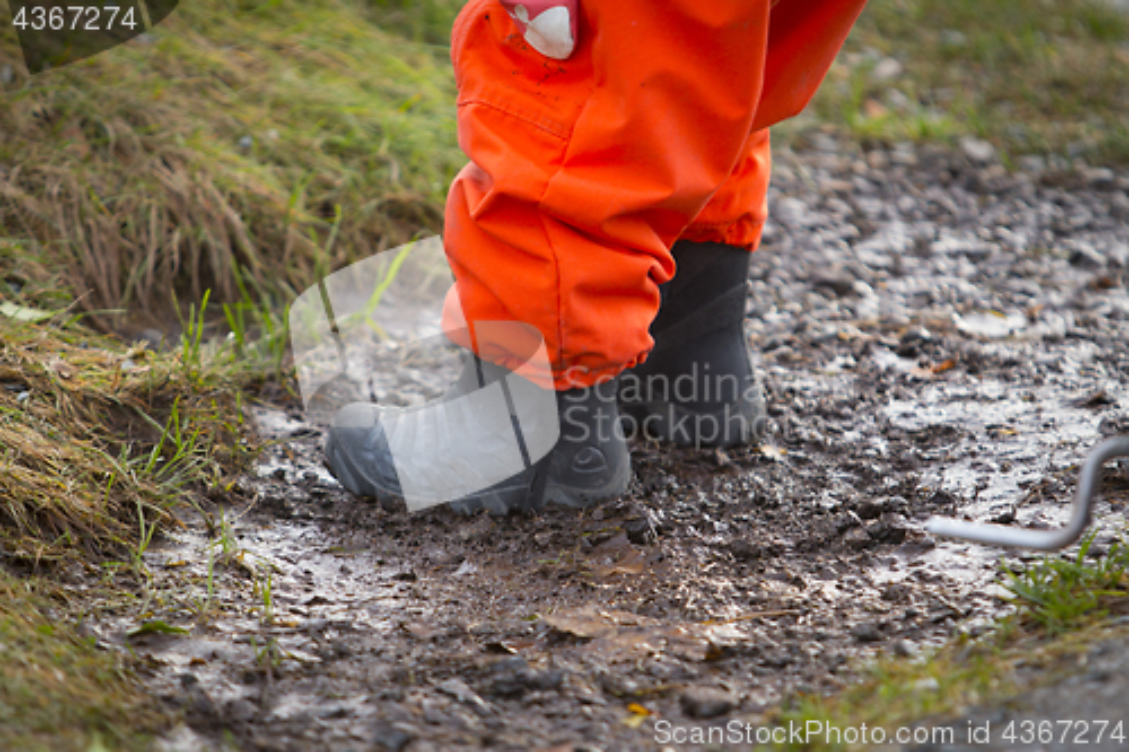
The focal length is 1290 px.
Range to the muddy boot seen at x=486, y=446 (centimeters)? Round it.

79

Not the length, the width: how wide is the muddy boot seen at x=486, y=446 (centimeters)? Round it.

9

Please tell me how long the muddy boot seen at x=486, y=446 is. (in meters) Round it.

0.18

